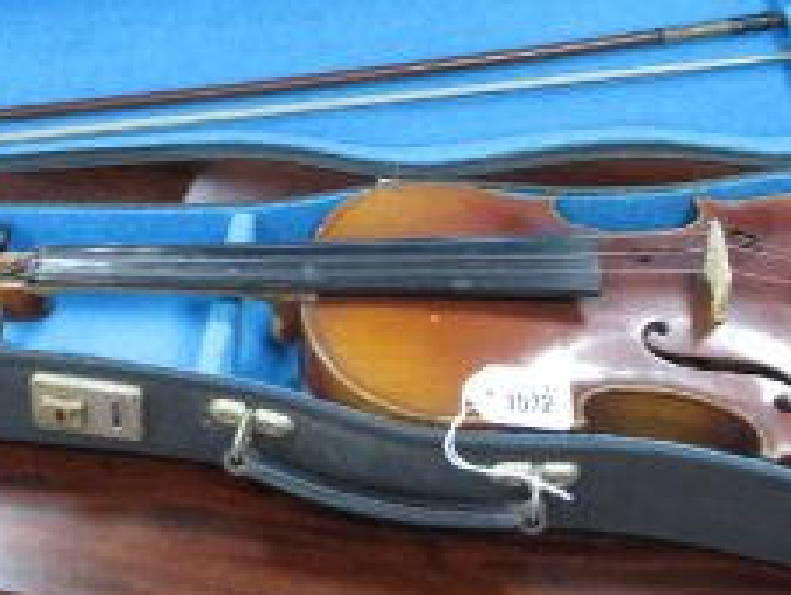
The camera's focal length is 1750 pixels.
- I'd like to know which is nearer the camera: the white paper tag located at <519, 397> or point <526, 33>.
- the white paper tag located at <519, 397>
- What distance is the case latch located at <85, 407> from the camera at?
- about 78.1 cm
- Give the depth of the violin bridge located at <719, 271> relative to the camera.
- about 78.2 cm
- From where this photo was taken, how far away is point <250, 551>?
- about 76.9 cm
